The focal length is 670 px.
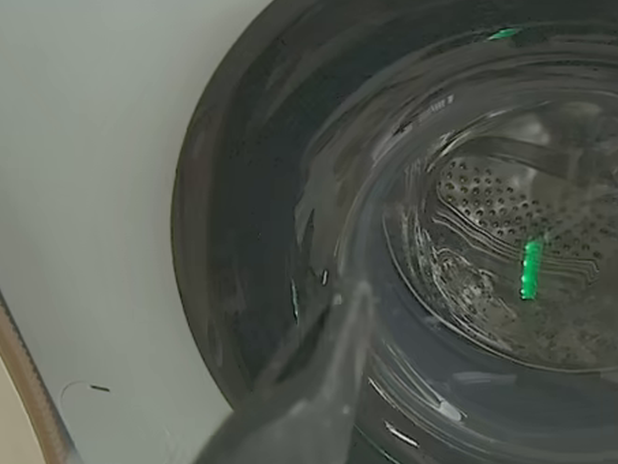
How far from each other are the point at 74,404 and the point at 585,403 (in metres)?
0.464

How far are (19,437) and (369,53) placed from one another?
0.349m

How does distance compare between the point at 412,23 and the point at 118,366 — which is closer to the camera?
the point at 412,23

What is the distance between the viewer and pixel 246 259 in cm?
47.5

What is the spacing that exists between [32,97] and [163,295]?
16.4cm

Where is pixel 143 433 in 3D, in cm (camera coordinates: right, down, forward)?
(-14.5, 18.4, 67.3)

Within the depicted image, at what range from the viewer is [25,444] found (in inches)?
20.11

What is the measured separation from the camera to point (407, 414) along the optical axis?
0.518 meters

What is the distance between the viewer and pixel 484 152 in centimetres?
43.4

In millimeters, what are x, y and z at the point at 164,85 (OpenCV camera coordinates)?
(-87, -93, 469)

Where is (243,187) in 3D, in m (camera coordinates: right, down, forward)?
(-0.038, -0.028, 0.446)

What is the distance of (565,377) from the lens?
1.647 feet

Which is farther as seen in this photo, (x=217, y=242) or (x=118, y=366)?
(x=118, y=366)

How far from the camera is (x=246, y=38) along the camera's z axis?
391mm

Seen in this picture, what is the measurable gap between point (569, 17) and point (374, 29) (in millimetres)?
103

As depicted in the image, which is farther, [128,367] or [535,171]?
[128,367]

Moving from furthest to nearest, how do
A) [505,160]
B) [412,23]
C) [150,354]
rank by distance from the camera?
[150,354]
[505,160]
[412,23]

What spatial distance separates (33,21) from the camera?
0.487 m

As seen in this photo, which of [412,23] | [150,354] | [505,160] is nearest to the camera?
[412,23]

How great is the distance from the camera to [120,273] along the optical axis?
1.892 ft

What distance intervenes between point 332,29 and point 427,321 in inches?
9.82

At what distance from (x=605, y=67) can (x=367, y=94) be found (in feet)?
0.443

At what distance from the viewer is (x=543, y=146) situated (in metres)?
0.413
